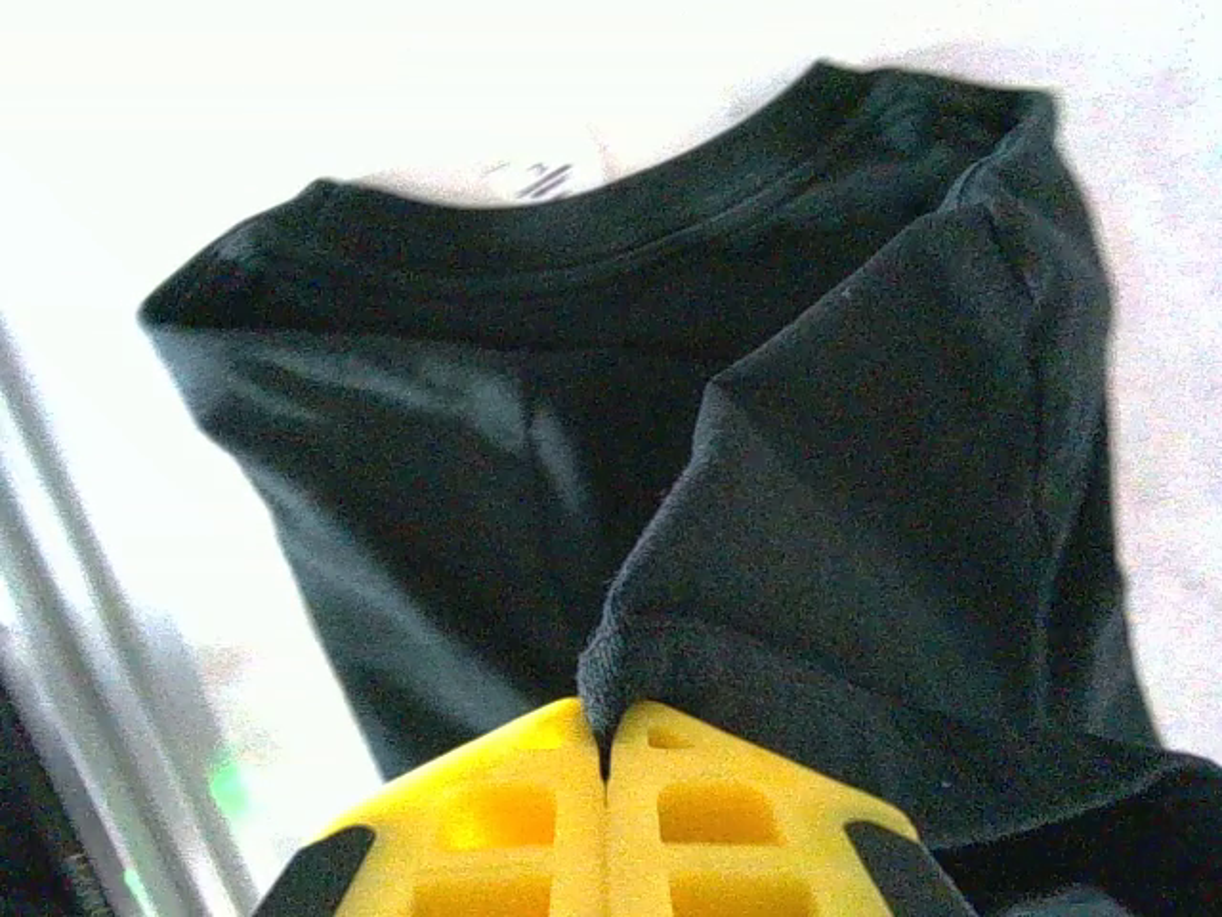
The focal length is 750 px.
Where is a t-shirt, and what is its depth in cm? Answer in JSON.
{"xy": [506, 440], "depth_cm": 20.6}
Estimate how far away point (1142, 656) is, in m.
0.255
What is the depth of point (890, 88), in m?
0.219
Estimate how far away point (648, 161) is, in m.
0.220
